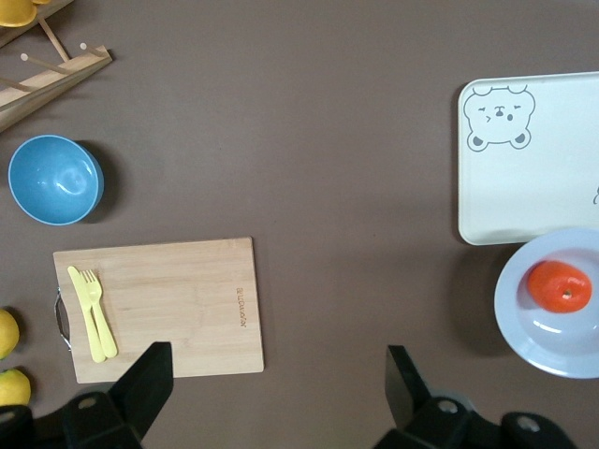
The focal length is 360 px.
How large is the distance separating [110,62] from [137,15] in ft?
0.27

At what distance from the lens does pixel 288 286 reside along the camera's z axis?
62.2 cm

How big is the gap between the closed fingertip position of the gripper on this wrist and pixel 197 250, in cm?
46.4

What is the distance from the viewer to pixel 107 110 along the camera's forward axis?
0.58m

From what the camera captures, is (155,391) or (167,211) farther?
(167,211)

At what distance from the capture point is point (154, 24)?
1.827 feet

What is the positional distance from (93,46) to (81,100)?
3.35 inches

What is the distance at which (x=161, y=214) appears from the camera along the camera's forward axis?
60.1cm

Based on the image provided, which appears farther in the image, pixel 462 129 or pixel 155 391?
pixel 462 129

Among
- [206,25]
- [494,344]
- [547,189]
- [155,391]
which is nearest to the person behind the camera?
[155,391]

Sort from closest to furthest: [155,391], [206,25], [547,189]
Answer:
[155,391], [206,25], [547,189]

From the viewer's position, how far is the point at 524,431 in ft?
0.30

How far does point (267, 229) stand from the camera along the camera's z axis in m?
0.61

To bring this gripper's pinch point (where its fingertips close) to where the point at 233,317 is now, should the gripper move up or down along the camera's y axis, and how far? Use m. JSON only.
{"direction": "down", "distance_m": 0.089}

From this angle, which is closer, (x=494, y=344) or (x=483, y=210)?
(x=483, y=210)

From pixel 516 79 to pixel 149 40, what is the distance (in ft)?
1.91

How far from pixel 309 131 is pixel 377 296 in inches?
11.91

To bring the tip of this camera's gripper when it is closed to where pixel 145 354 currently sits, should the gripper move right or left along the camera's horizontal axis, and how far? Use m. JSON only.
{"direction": "left", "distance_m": 0.049}

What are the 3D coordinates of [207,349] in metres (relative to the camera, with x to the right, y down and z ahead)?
(-0.165, 0.209, 0.626)

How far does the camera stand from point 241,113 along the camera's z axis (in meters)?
0.58

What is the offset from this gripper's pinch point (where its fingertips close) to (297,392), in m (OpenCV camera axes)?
(0.001, 0.233, 0.487)

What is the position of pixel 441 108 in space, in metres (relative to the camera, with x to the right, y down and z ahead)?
(0.224, -0.194, 0.581)

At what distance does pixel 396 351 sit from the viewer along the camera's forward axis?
0.467ft

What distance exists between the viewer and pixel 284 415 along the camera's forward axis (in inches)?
25.92

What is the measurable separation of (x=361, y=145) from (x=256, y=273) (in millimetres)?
275

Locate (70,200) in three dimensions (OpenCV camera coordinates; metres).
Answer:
(-0.373, -0.045, 0.578)

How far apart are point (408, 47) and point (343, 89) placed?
0.12 metres
